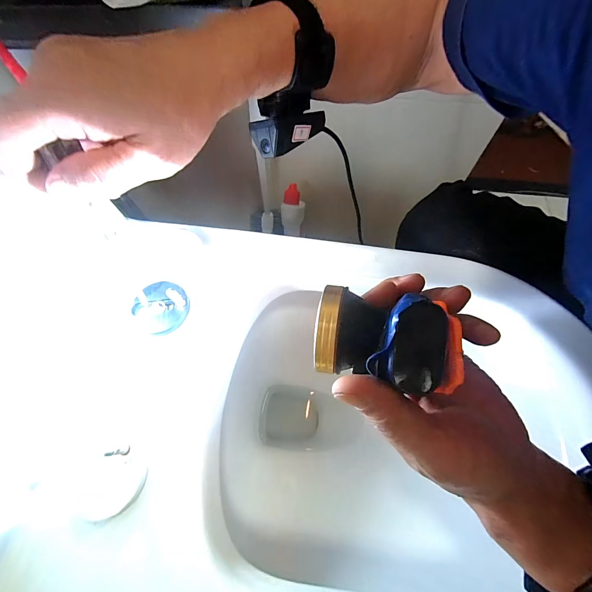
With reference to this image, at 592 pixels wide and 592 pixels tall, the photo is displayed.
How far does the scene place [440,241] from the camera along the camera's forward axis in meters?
0.38

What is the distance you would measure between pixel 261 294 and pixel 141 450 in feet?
0.60

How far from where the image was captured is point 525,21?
201 millimetres

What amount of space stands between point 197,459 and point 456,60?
404 millimetres

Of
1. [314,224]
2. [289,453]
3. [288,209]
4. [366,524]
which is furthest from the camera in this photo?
[314,224]

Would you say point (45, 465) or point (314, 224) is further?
point (314, 224)

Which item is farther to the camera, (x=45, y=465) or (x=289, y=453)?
(x=289, y=453)

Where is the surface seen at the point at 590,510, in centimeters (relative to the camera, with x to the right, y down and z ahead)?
(16.3, 11.8, 16.4)

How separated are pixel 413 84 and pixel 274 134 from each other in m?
0.16

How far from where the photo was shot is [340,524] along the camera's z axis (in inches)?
13.26

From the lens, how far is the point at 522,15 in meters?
0.20

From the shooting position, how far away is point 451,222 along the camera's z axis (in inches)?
15.08

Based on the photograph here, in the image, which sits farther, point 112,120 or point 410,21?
point 410,21

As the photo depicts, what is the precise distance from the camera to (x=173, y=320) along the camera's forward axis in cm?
30.0

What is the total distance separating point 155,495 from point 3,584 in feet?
0.37

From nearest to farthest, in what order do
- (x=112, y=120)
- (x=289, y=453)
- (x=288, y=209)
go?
(x=112, y=120) < (x=289, y=453) < (x=288, y=209)

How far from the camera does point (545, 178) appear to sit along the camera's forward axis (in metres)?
0.81

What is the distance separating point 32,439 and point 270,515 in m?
0.24

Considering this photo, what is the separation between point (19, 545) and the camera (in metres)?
0.23

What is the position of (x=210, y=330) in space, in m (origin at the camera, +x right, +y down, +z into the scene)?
(-0.092, 0.037, 0.319)

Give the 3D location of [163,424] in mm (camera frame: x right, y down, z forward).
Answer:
(-122, 119, 274)

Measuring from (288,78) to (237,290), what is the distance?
0.20 m

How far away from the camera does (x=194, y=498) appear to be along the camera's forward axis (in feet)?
0.81
